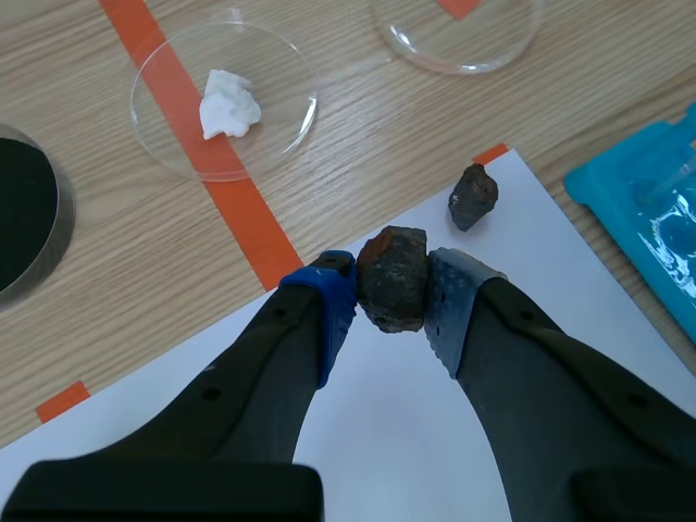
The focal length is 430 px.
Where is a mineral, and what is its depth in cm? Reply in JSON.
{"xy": [393, 278], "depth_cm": 11.7}
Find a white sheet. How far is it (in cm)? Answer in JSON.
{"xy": [393, 435], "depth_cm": 17.2}
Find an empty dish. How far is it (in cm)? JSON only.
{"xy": [484, 48], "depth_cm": 22.4}
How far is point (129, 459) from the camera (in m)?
0.05
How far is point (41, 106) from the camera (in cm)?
20.5
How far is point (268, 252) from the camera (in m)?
0.19
